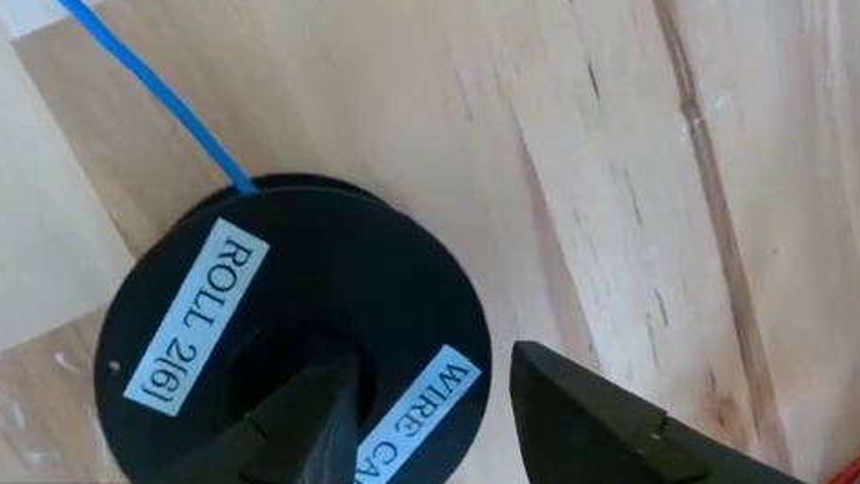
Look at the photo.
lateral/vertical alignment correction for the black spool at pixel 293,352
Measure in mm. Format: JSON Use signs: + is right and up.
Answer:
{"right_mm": -26, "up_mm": 7}
